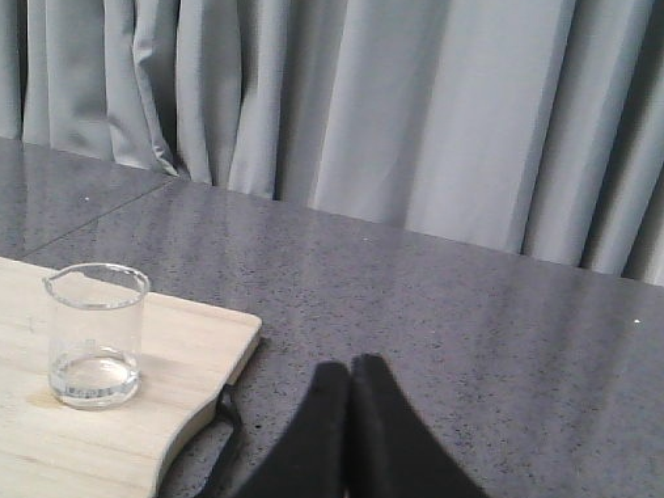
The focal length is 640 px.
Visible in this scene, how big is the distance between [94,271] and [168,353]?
0.073 metres

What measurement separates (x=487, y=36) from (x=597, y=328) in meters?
0.317

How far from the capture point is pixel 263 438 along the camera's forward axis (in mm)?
361

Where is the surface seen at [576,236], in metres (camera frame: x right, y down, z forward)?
(0.274, -0.014, 0.710)

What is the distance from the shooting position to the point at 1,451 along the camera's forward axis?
0.296 meters

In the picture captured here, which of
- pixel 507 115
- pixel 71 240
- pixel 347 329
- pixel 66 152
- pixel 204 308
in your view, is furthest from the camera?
pixel 66 152

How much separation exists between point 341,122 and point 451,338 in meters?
0.307

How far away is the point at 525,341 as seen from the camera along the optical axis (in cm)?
52.3

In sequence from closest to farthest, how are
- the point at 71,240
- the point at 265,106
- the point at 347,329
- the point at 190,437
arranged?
1. the point at 190,437
2. the point at 347,329
3. the point at 71,240
4. the point at 265,106

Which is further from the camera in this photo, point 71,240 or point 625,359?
point 71,240

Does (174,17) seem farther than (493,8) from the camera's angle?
Yes

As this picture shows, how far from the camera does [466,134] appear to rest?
704 millimetres

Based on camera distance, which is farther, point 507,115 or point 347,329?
point 507,115

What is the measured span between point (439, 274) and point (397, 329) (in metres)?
0.137

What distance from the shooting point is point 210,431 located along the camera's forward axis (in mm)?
357

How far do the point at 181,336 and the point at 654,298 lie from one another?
1.635ft

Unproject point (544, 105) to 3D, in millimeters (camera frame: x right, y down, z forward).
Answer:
(220, -149, 656)

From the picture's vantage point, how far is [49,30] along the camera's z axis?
74.2 centimetres

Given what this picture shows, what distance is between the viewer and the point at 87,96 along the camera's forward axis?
77.8cm

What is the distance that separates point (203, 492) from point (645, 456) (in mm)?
273

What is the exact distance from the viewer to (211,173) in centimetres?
78.1

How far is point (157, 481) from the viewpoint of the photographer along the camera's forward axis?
0.297m

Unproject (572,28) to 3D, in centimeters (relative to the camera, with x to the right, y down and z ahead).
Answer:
(24.7, -22.6, 64.7)
